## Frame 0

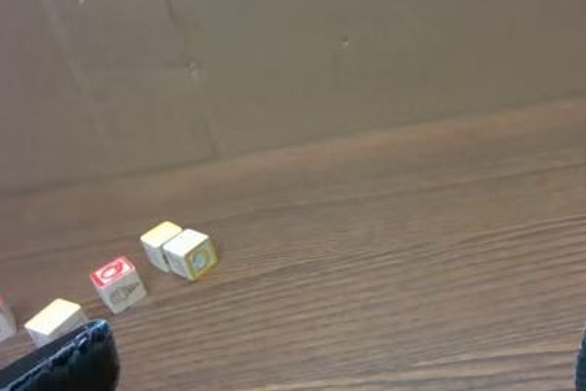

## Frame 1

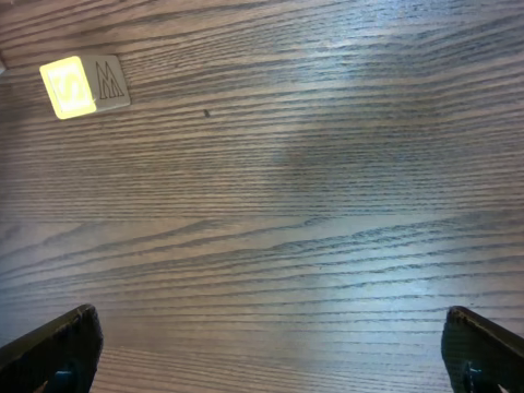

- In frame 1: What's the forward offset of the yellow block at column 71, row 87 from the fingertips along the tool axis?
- 12.6 centimetres
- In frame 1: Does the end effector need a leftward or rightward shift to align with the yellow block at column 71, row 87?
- left
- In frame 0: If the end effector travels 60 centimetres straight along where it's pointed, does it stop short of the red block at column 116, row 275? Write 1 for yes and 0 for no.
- 0
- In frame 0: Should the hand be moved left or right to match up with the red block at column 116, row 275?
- left
